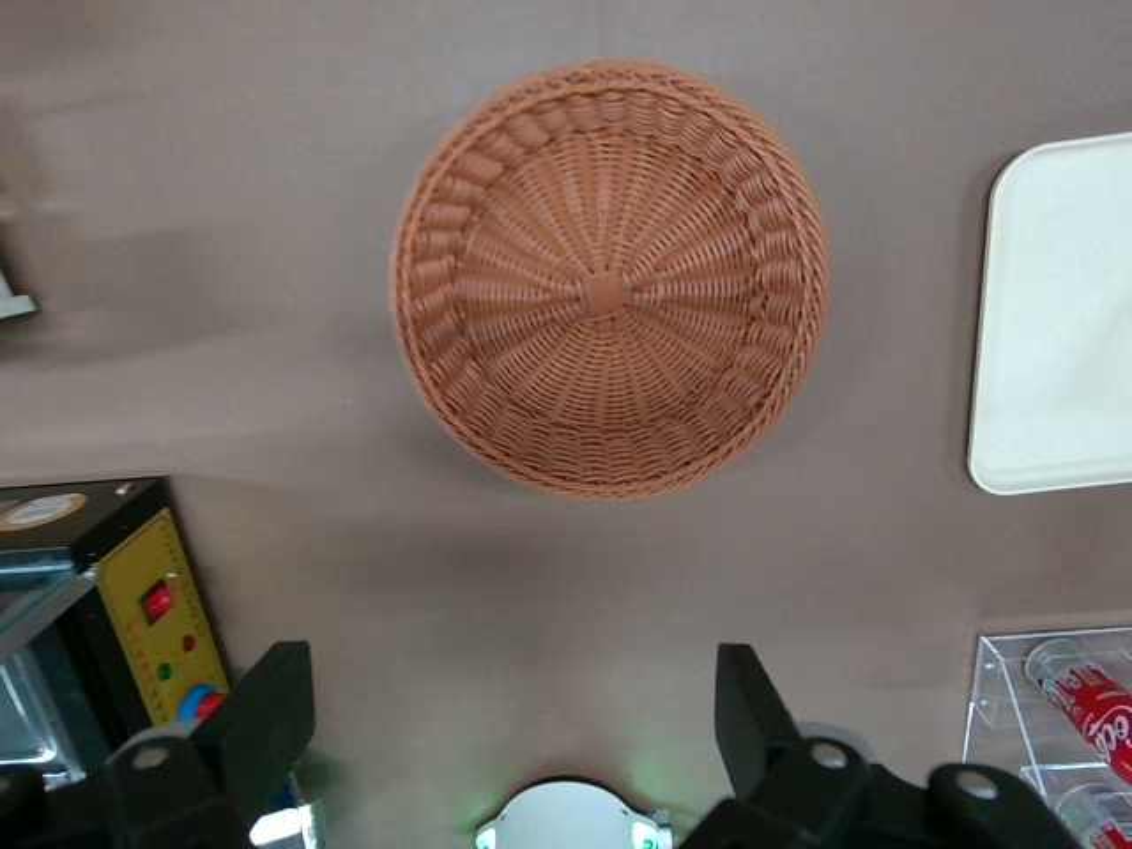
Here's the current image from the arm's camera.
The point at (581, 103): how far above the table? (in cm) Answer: 4.1 cm
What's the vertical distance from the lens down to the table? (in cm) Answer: 51.5 cm
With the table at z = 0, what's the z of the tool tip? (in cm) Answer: 38.2 cm
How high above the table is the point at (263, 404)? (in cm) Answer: 0.0 cm
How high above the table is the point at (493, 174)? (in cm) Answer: 1.9 cm
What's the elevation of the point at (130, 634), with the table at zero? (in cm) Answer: 10.5 cm
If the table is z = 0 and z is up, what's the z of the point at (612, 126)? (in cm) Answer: 1.6 cm
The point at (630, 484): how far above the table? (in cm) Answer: 4.9 cm
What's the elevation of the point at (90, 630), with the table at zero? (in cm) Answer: 12.8 cm
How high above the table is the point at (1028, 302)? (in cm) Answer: 0.0 cm
